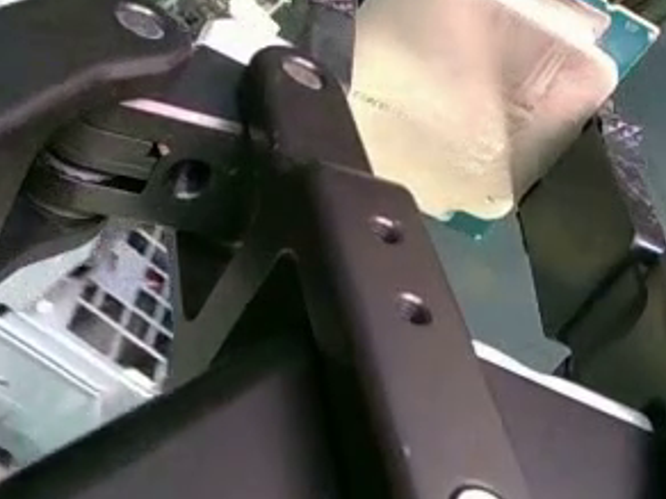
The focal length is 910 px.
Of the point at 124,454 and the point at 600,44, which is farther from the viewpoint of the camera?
the point at 600,44

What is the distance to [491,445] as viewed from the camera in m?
0.070

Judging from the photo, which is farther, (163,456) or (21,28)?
(21,28)

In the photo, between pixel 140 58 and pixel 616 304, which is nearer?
pixel 140 58

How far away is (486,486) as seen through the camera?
66 millimetres

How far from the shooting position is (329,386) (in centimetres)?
7.5

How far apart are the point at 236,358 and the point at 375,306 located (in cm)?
1.2

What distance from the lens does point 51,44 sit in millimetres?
92

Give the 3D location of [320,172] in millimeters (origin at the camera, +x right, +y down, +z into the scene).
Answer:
(-1, -8, 90)

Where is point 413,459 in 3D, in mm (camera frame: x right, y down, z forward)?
(6, 15, 65)

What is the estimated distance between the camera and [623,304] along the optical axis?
122mm

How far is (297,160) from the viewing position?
0.307 feet

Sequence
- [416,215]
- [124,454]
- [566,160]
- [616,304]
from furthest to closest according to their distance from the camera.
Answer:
[566,160] → [616,304] → [416,215] → [124,454]

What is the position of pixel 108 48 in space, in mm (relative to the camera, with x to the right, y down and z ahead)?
(-24, -21, 96)

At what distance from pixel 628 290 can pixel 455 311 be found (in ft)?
0.164

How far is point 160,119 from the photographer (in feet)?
0.327

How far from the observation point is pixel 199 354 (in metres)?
0.102

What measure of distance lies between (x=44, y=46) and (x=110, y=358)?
27.0 centimetres

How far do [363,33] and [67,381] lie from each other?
247 millimetres

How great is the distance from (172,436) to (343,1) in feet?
0.276

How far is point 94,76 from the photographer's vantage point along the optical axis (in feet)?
0.301

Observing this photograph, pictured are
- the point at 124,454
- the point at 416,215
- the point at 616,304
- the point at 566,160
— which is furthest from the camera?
the point at 566,160

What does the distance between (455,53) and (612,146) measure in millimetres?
29
